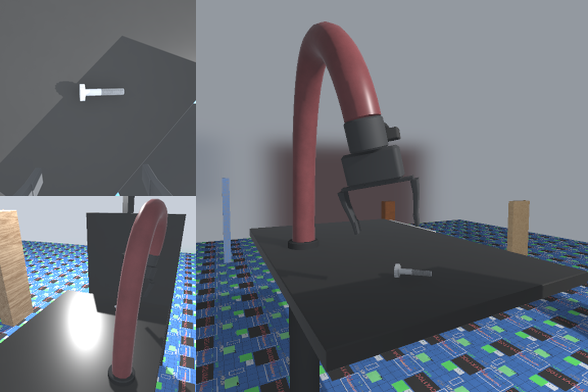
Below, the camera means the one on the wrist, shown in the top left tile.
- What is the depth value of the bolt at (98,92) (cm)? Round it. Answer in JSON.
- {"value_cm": 27}
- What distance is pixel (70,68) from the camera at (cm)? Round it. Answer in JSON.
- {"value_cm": 28}
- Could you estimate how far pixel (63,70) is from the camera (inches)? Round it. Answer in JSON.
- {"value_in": 11}
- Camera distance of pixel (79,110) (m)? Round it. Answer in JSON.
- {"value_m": 0.29}
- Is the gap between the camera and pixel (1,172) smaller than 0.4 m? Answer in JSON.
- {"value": true}
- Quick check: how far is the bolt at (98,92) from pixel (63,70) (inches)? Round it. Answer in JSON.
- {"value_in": 3}
